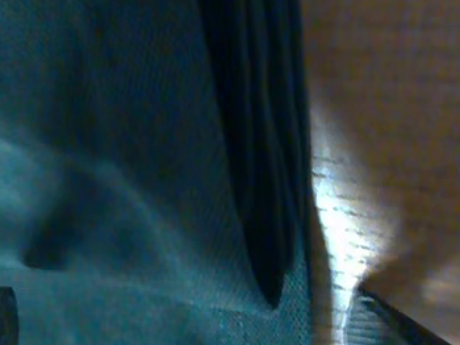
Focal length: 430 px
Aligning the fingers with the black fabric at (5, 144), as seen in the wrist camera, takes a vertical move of 0.034 meters up.
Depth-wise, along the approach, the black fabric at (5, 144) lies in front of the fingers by 0.022 meters.
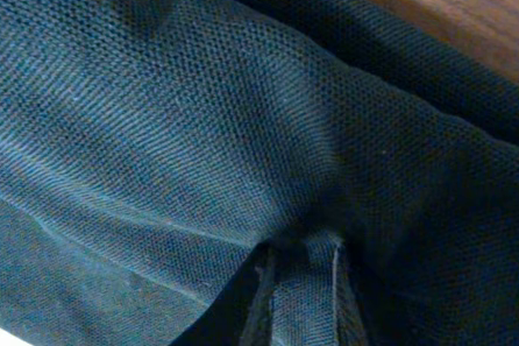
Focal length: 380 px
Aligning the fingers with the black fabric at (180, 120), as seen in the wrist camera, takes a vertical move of 0.041 meters up.
